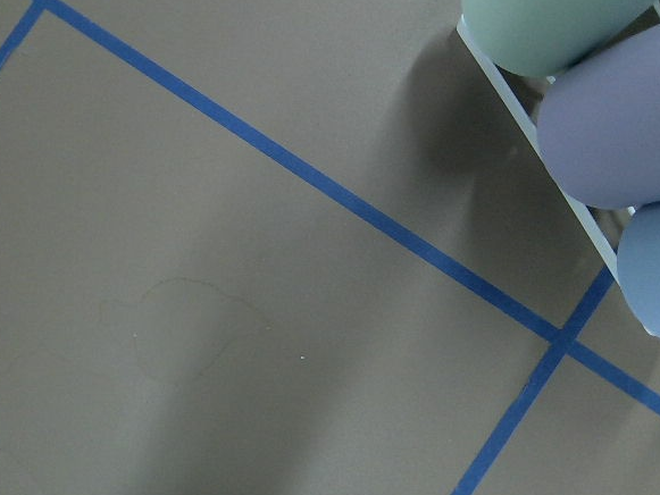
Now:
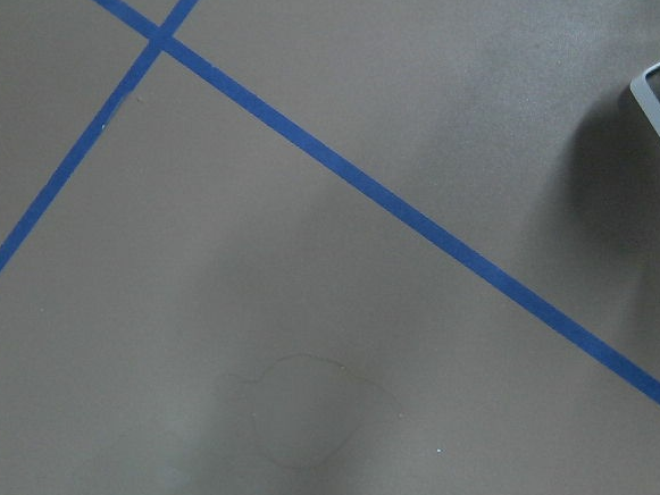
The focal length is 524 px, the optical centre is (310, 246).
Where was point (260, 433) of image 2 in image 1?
[142, 352]
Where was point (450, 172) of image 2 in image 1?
[305, 108]
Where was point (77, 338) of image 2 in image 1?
out of view
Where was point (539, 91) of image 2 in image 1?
[379, 35]
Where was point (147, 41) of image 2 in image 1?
[30, 1]
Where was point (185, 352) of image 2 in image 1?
[71, 282]
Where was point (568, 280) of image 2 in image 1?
[410, 199]
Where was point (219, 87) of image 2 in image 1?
[98, 40]
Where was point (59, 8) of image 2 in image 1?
out of view
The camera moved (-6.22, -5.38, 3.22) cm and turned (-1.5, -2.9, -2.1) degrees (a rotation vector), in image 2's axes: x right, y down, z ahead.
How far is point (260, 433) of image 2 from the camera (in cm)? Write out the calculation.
In image 1: (142, 352)
Lens distortion: small
Corrected for the turn = (142, 352) rotated by (1.5, 2.9, 2.1) degrees = (168, 331)
Disparity in y = 331 − 433 = -102 px
Pixels from centre = 331 − 246 = 85 px
Depth = (focal length × move down − pixels from centre × move ahead) ÷ disparity = (524 × (-5.38) − 85 × 3.22) ÷ (-102) = (-2819.12 − 273.7) ÷ (-102) = -3092.82 ÷ (-102) = 30.3 cm
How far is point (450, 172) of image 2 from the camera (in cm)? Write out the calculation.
In image 1: (305, 108)
Lens distortion: small
Corrected for the turn = (305, 108) rotated by (1.5, 2.9, 2.1) degrees = (337, 93)
Disparity in x = 337 − 450 = -113 px
Pixels from centre = 337 − 310 = 27 px
Depth = (focal length × move right − pixels from centre × move ahead) ÷ disparity = (524 × (-6.22) − 27 × 3.22) ÷ (-113) = (-3259.28 − 86.94) ÷ (-113) = -3346.22 ÷ (-113) = 29.6 cm
